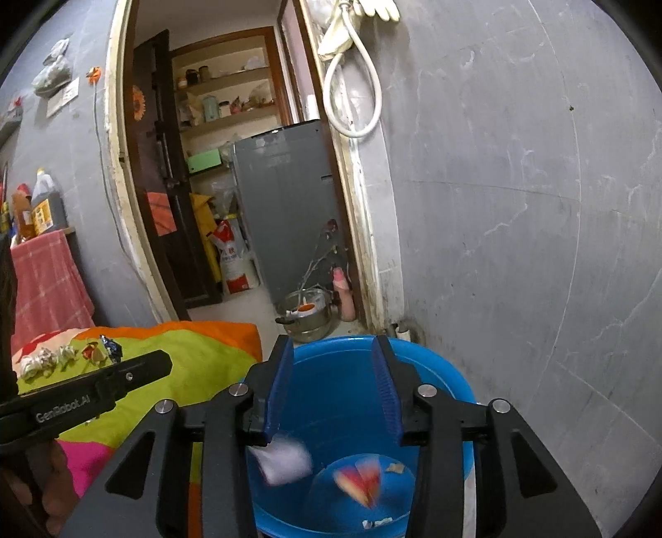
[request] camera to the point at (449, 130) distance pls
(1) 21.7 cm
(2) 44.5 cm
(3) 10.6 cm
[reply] 2
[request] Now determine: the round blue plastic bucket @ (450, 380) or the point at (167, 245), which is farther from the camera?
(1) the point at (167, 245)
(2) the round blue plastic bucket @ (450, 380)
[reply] 1
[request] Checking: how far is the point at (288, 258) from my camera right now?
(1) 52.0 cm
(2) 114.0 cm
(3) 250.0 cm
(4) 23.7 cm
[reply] 2
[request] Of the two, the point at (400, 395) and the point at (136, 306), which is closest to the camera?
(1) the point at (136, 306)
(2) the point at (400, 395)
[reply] 2
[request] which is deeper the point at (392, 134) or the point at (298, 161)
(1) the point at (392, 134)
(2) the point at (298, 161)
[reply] 2
